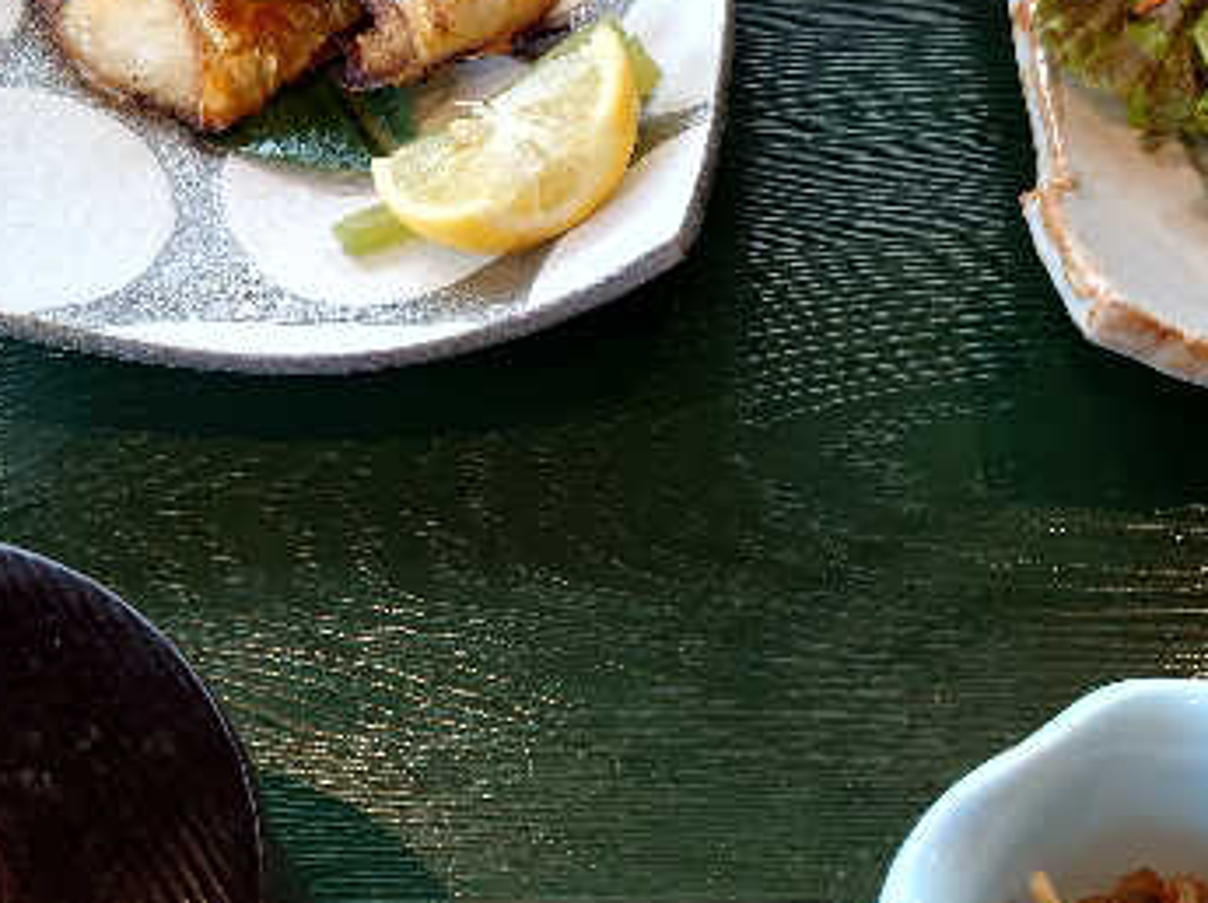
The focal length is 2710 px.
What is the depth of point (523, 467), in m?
0.518
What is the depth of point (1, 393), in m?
0.524
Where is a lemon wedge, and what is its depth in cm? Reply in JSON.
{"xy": [523, 152], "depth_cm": 52.7}
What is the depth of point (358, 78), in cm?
55.8
